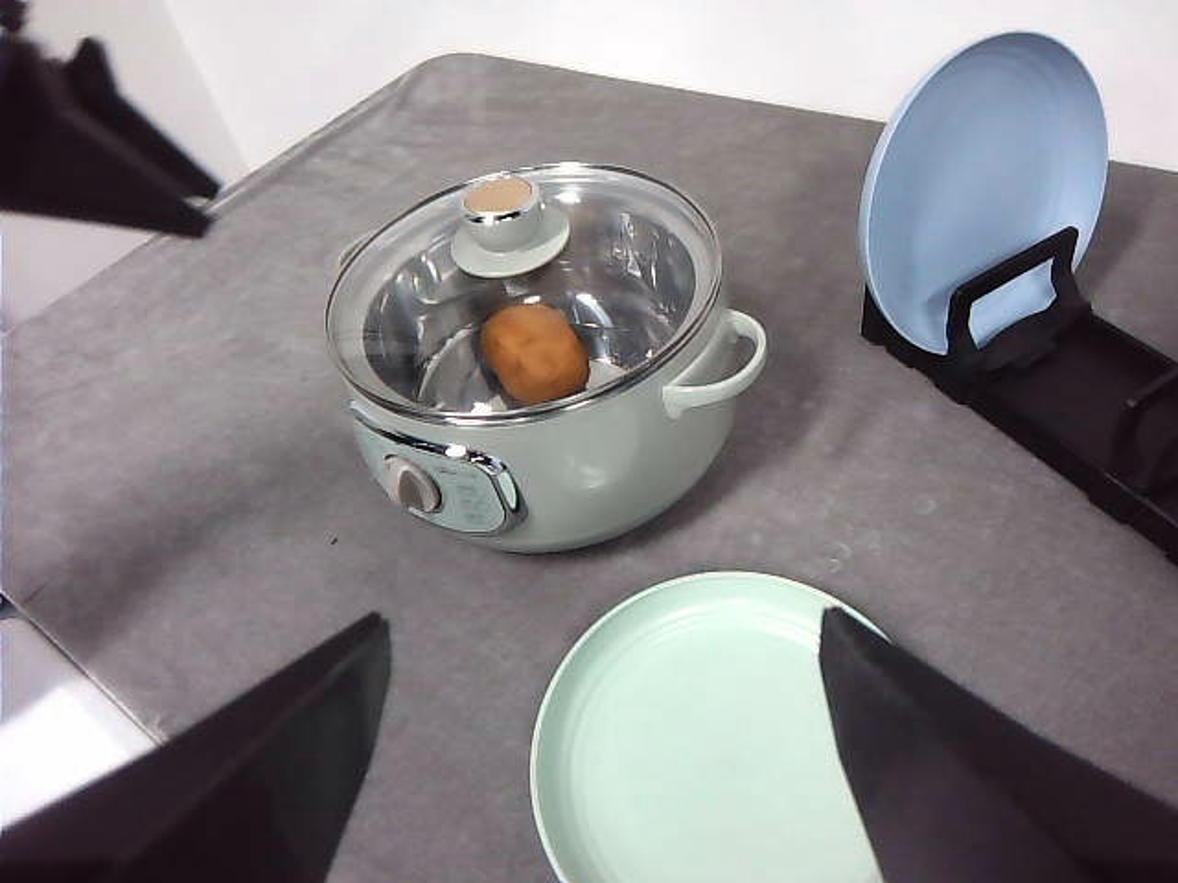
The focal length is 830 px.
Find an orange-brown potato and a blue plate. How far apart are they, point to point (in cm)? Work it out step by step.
Orange-brown potato: pixel (534, 350), depth ≈ 51.6 cm
Blue plate: pixel (991, 157), depth ≈ 54.5 cm
Gap in the image plane ≈ 32.2 cm
Depth gap = 54.5 - 51.6 = 2.9 cm
Total distance = sqrt(gap in the image plane^2 + depth gap^2) = sqrt(32.2^2 + 2.9^2) = 32.3 cm
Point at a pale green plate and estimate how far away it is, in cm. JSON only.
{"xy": [685, 758], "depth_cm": 42.2}
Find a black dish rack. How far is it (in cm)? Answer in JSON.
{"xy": [1070, 385], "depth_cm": 54.5}
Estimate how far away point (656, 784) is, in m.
0.415
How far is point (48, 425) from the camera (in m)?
0.696
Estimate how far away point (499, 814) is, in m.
0.427
